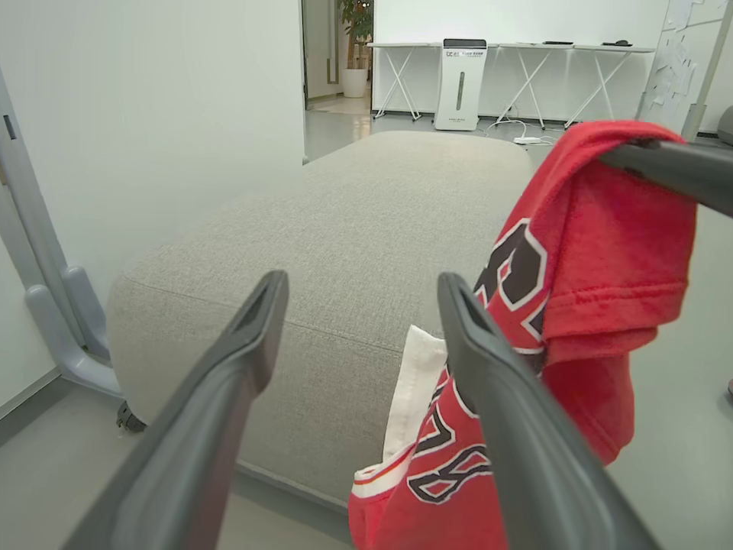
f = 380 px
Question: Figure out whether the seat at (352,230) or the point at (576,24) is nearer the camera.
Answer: The seat at (352,230).

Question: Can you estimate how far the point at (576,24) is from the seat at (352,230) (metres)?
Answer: 3.29 m.

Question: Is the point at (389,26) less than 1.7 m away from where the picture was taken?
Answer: No.

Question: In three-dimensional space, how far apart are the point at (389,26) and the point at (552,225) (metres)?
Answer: 3.71 m.

